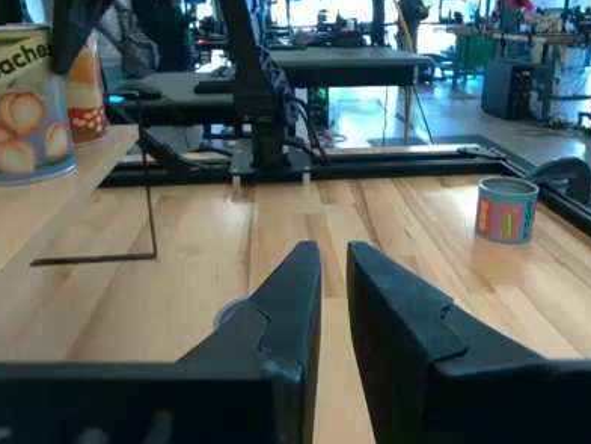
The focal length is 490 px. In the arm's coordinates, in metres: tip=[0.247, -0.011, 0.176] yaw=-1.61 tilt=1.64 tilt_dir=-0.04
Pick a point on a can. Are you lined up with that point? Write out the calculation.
Can: at (9, 91)
Where the gripper would land, going straight down: below the picture
Offset right in the picture ~ -0.188 m
Offset up in the picture ~ 0.204 m
Picture right, in the arm's axes = (cos(yaw), sin(yaw)) = (cos(-1.61), sin(-1.61)) = (-0.039, -0.999)
Picture up, in the arm's axes = (-sin(yaw), cos(yaw)) = (0.999, -0.039)
Move = offset right * picture right + offset up * picture up = -0.188 * (-0.039, -0.999) + 0.204 * (0.999, -0.039) = (0.211, 0.180) m
New position = tip + move = (0.247, -0.011) + (0.211, 0.180) = (0.458, 0.169) m
Distance to move = sqrt(0.211**2 + 0.180**2) = 0.277 m
Lined up (within 0.02 m)? 0.277 >= 0.02, so no
